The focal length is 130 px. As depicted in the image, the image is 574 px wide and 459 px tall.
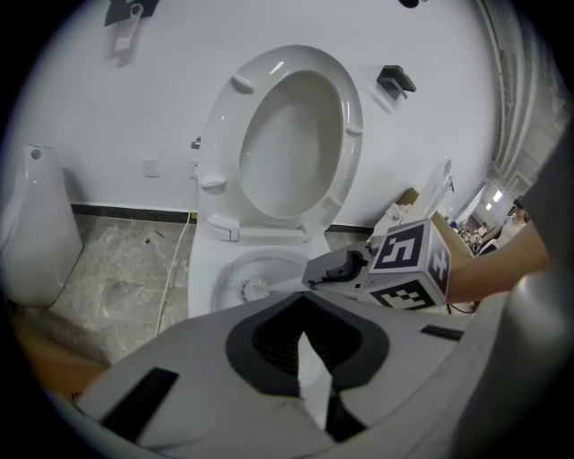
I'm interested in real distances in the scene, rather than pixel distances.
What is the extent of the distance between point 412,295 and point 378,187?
100.8 centimetres

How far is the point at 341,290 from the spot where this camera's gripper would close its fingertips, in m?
0.10

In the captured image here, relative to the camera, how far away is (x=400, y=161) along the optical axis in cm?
75.9

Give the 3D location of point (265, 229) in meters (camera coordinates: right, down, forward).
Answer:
(-0.076, 0.011, 0.330)

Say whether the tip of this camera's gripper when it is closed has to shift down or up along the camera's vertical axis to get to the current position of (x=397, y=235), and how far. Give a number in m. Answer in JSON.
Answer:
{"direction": "up", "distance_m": 0.042}

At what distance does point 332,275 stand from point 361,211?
1.00m

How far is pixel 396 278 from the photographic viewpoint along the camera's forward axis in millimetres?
100

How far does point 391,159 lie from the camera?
732 millimetres

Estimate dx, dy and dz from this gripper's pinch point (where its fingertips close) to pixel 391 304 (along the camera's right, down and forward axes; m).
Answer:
(0.091, 0.030, 0.003)

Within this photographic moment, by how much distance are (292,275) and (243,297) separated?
0.17m

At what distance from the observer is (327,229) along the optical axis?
3.673ft

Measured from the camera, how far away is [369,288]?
0.12 m

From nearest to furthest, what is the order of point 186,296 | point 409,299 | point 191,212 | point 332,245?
point 409,299
point 186,296
point 191,212
point 332,245

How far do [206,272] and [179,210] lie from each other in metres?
0.62

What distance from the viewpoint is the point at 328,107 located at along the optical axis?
23.5 centimetres

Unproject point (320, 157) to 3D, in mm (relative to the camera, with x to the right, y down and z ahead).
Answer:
(59, -168, 310)

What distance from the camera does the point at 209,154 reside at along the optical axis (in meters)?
0.20

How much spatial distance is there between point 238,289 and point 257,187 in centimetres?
30.7

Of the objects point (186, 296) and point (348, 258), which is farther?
point (186, 296)

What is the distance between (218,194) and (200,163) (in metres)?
0.07

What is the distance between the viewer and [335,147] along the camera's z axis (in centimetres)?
27.9

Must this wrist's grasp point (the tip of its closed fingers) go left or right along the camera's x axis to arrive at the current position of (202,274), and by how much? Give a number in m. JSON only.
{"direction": "left", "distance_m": 0.199}

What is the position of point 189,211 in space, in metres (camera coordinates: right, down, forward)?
(-0.584, -0.078, 0.624)

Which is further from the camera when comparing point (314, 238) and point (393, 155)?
point (393, 155)

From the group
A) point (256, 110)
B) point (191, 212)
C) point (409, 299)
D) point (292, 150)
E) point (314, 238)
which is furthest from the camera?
point (191, 212)

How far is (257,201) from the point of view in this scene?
288 millimetres

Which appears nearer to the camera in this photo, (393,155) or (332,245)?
(393,155)
